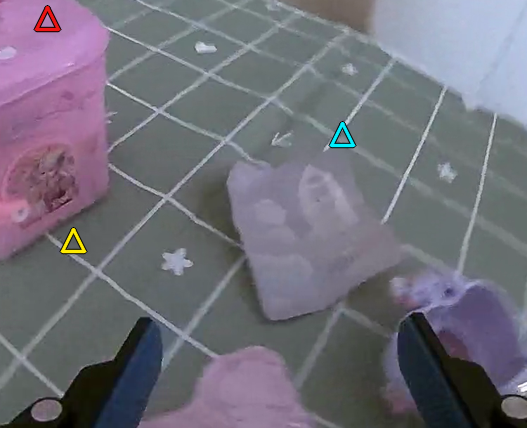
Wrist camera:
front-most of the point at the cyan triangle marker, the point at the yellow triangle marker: point at the yellow triangle marker
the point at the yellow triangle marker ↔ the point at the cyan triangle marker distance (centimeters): 16
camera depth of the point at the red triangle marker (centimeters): 13
